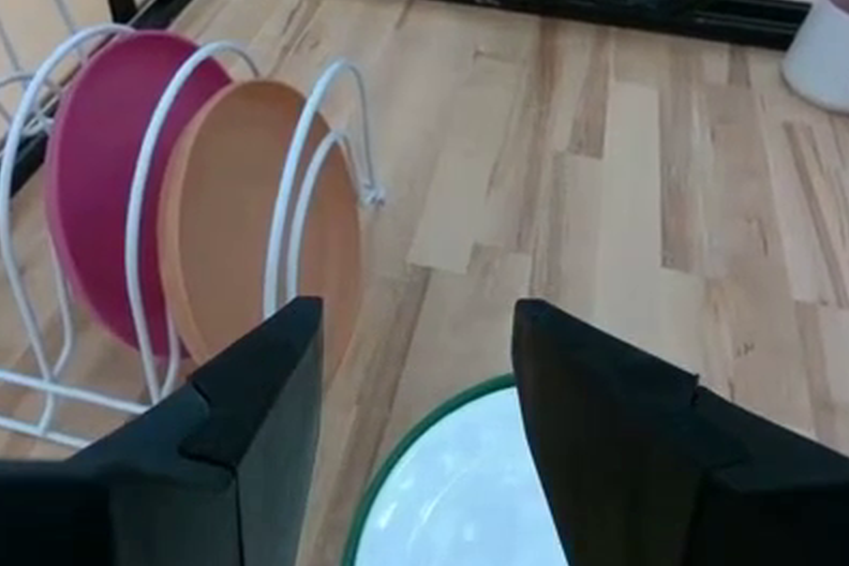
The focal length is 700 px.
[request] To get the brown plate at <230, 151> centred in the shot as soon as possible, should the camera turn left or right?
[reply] left
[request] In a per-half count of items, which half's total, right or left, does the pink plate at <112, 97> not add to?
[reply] right
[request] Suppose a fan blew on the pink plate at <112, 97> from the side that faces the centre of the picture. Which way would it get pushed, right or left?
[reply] left
